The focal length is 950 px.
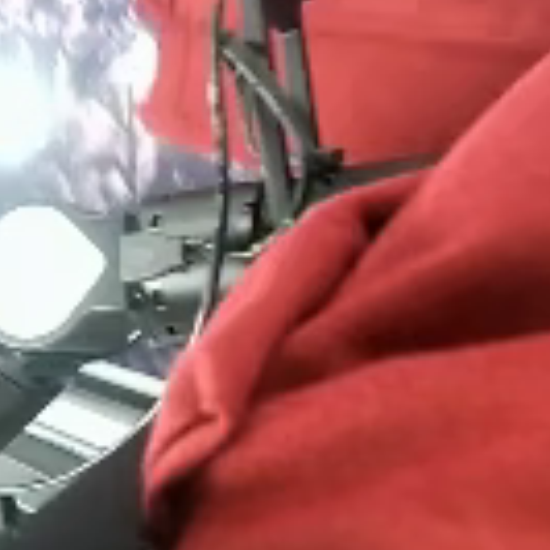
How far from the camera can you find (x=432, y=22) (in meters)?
0.45

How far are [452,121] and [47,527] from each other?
369 millimetres

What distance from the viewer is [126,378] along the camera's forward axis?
66.2cm

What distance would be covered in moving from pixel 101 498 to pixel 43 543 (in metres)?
0.01

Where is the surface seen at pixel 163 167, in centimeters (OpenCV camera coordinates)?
(-6.8, -6.6, 58.2)

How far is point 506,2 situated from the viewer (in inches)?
16.66

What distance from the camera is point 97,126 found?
2.009 feet

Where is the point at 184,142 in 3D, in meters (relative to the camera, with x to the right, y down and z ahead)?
(-0.054, -0.079, 0.566)

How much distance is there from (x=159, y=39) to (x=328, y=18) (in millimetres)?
119

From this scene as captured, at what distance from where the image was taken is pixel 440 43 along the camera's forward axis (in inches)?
17.65

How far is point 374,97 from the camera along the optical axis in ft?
1.56

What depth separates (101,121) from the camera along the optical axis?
0.61 m

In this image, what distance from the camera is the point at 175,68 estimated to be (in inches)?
21.75

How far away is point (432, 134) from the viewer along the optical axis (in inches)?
18.08

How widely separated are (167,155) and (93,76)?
0.257 feet

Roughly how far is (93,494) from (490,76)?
1.162 feet

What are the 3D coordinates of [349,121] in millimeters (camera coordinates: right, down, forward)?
(37, -76, 487)

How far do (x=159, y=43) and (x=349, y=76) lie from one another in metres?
0.13
